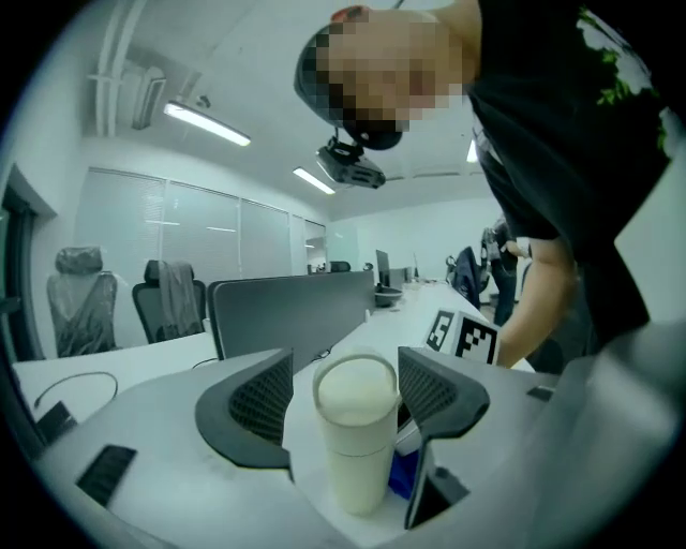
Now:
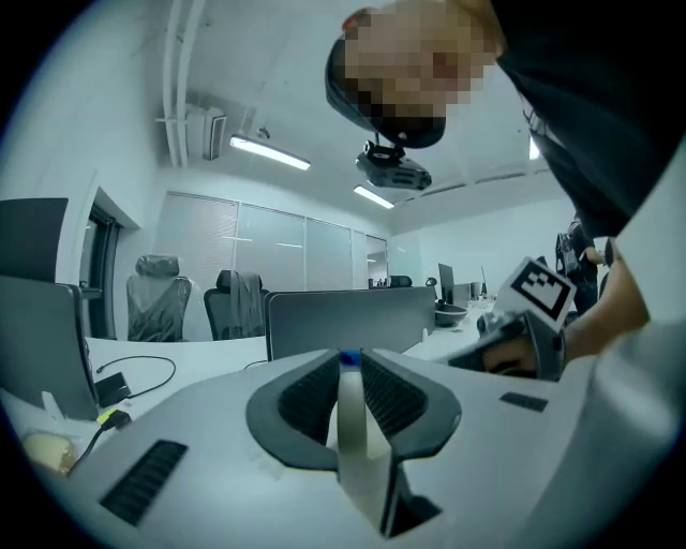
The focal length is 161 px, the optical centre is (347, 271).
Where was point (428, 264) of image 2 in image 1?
[365, 250]
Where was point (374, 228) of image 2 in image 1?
[313, 213]
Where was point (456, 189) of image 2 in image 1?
[394, 180]
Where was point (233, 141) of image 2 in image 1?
[168, 107]
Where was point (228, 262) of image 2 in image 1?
[154, 250]
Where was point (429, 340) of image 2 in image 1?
[371, 320]
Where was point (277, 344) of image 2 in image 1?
[225, 339]
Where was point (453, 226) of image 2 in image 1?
[390, 215]
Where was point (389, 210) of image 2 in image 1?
[329, 196]
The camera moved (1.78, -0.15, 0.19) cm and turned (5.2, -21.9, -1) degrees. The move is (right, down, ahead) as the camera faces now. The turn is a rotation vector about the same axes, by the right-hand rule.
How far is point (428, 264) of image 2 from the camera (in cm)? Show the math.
Same point in image 1: (365, 250)
Lens distortion: small
Corrected for the turn = (365, 250) rotated by (-5.2, 21.9, 1) degrees = (433, 264)
Shift in x = 433 - 428 = 5 px, too small to triangulate
Estimated depth ~ 384.8 cm
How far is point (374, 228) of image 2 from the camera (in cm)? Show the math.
Same point in image 1: (313, 213)
Lens distortion: small
Corrected for the turn = (313, 213) rotated by (-5.2, 21.9, 1) degrees = (376, 229)
Shift in x = 376 - 374 = 2 px, too small to triangulate
Estimated depth ~ 424.6 cm
